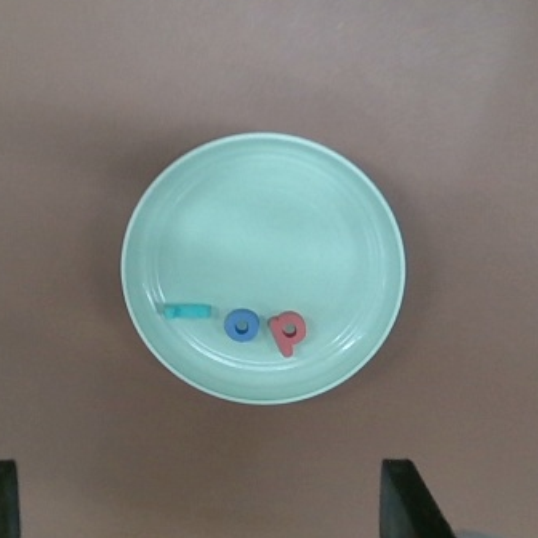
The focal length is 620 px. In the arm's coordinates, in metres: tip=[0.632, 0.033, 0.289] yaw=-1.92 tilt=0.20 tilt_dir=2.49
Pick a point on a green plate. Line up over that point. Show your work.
Green plate: pixel (261, 223)
Spot straight below the gripper: (249, 213)
Error right in the picture ≈ 0.008 m
Error up in the picture ≈ -0.008 m
Picture right, in the arm's axes = (cos(yaw), sin(yaw)) = (cos(-1.92), sin(-1.92)) = (-0.342, -0.940)
Picture up, in the arm's axes = (-sin(yaw), cos(yaw)) = (0.940, -0.342)
Move = error right * picture right + error up * picture up = 0.008 * (-0.342, -0.940) + (-0.008) * (0.940, -0.342) = (-0.010, -0.005) m
New position = tip + move = (0.632, 0.033) + (-0.010, -0.005) = (0.622, 0.028) m
Length of the move = sqrt((-0.010)^2 + (-0.005)^2) = 0.011 m
Already lined up (within 0.02 m)? 0.011 < 0.02, so yes
